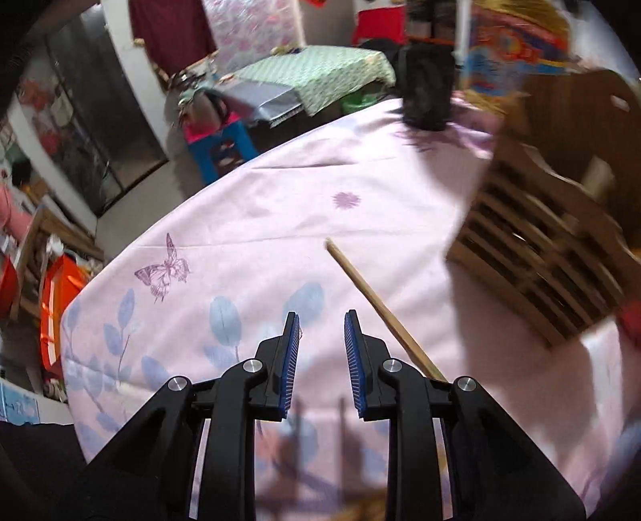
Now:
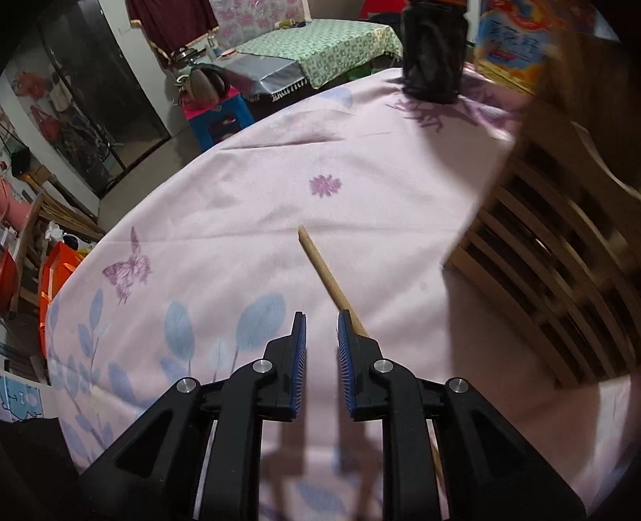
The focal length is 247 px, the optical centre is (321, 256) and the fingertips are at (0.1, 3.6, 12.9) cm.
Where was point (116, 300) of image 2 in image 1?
[151, 299]
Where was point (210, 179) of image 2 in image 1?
[243, 193]
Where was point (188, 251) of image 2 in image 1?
[228, 253]
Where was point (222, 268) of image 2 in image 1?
[263, 266]
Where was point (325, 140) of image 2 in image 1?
[342, 163]
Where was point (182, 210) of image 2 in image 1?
[219, 219]
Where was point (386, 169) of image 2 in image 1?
[395, 187]
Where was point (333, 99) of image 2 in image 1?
[345, 129]
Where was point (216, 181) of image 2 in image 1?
[249, 195]
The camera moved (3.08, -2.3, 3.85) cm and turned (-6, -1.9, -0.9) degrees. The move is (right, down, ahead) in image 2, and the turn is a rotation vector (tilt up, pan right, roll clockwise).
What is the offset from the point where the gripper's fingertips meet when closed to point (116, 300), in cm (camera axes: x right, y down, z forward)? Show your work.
In image 1: (151, 299)
Lens distortion: too large to triangulate
Depth ≈ 17.3 cm
Right of the camera ≈ -19.6 cm
Down from the camera ≈ 4.2 cm
Offset = (right, down, depth) − fingertips = (-19.6, 4.2, 17.3) − (0.1, 3.6, 12.9) = (-19.7, 0.6, 4.4) cm
Between the fingers? no
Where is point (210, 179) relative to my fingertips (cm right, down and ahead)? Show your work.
In image 1: (243, 193)
Lens distortion: too large to triangulate
Depth ≈ 21.3 cm
Right of the camera ≈ -10.7 cm
Down from the camera ≈ -7.4 cm
Offset = (right, down, depth) − fingertips = (-10.7, -7.4, 21.3) − (0.1, 3.6, 12.9) = (-10.8, -11.0, 8.4) cm
Between the fingers? no
